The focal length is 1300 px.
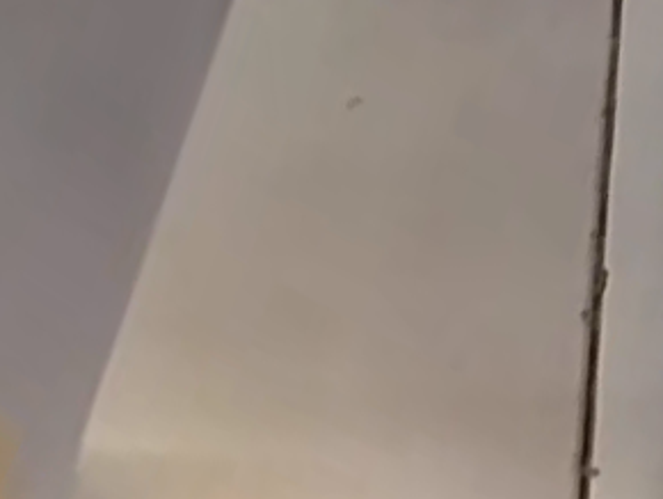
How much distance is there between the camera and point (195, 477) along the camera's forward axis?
29.7 centimetres

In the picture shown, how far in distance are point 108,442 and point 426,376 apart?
0.074m

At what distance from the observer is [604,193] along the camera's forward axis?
1.037 ft

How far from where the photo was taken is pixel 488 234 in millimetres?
320

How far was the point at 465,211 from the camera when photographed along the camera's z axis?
1.065ft

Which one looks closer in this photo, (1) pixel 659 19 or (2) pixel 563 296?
(2) pixel 563 296

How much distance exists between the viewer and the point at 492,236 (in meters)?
0.320

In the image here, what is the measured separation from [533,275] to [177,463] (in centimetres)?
9.4

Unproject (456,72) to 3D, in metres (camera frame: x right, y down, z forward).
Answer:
(0.032, -0.046, 0.340)

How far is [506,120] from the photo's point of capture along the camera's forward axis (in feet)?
1.088

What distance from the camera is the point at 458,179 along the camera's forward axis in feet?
1.077

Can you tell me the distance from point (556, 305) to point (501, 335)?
0.049ft

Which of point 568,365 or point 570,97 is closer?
point 568,365

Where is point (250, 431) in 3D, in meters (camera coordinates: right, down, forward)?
(-0.019, 0.042, 0.302)

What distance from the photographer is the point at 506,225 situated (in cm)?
32.0

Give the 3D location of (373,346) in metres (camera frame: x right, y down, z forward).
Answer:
(0.010, 0.023, 0.311)

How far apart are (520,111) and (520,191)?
23 mm

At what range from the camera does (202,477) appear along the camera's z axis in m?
0.297

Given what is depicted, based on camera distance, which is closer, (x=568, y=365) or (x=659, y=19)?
(x=568, y=365)

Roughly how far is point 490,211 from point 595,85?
43mm

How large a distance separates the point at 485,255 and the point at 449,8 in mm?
71
